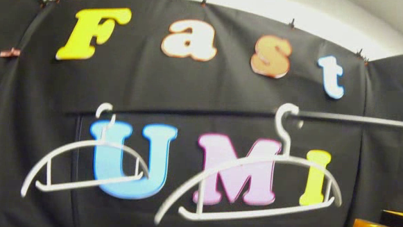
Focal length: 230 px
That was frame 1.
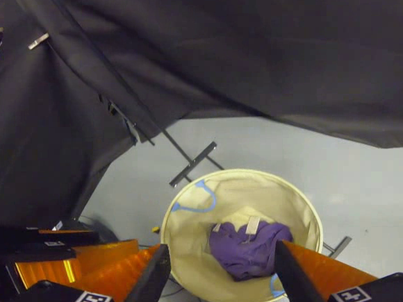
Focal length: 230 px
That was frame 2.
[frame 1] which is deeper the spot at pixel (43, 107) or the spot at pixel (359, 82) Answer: the spot at pixel (359, 82)
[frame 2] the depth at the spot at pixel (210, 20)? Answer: 620mm
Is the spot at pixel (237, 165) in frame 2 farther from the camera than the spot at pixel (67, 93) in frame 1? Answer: yes
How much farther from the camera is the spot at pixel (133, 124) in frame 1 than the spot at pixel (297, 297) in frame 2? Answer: 686mm
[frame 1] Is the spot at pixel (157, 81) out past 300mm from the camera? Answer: yes
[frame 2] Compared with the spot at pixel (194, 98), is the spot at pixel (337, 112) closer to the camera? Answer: yes
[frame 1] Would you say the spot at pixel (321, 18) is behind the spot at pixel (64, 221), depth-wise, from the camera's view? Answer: yes
